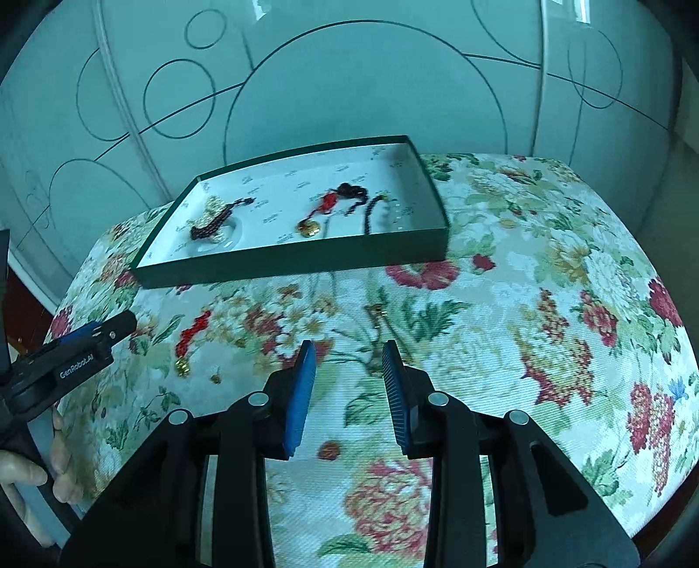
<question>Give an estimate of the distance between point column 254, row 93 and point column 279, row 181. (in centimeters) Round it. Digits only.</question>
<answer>16</answer>
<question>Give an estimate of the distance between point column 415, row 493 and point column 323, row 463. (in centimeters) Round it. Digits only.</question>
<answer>6</answer>
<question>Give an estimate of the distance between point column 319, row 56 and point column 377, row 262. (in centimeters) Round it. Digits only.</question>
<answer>32</answer>
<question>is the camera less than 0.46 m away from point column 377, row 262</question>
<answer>Yes.</answer>
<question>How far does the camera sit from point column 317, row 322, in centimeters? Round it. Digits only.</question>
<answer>20</answer>
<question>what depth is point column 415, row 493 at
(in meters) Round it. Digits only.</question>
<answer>0.11</answer>
